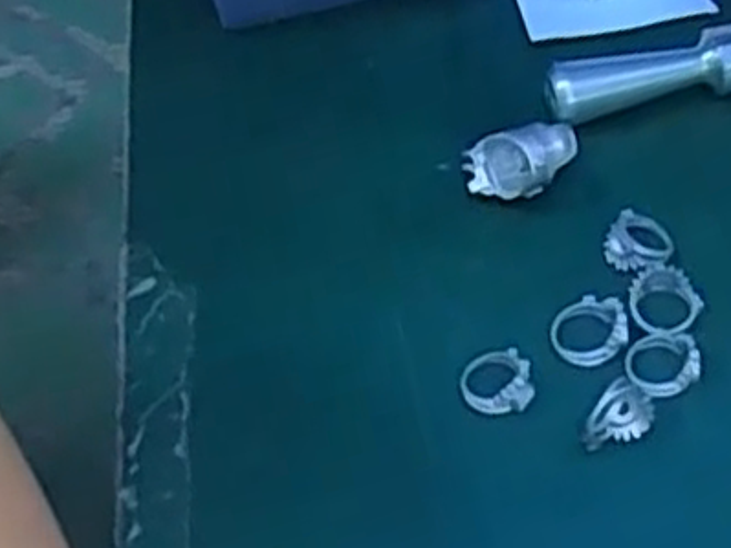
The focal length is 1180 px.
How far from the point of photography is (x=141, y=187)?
0.441m

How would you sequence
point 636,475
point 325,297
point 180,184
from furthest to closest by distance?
point 180,184 → point 325,297 → point 636,475

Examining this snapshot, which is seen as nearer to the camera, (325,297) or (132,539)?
(132,539)

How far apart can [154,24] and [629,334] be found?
258 mm

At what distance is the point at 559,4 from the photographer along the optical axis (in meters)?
0.458

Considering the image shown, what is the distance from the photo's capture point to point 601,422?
0.337m

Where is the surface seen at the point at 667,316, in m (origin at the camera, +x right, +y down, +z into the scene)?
(0.094, 0.013, 0.360)

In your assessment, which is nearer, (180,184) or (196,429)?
(196,429)

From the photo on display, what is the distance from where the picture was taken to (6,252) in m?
1.489

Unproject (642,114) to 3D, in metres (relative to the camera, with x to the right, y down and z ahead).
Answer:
(0.099, -0.057, 0.416)

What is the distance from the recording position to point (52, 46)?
1736 millimetres

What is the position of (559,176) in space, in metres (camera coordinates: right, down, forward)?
(0.067, -0.033, 0.401)

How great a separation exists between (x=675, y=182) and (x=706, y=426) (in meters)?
0.094

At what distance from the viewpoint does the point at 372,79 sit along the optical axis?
1.499 ft

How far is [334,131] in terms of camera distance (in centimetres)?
44.2

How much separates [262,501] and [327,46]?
8.03 inches

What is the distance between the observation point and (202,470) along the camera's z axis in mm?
355

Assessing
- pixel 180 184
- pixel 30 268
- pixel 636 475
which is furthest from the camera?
pixel 30 268

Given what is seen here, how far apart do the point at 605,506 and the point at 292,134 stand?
19.2 cm

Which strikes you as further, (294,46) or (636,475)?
(294,46)

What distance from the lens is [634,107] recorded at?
414 millimetres

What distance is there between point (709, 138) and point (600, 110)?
4.0 cm

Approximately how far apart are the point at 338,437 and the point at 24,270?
1168 mm
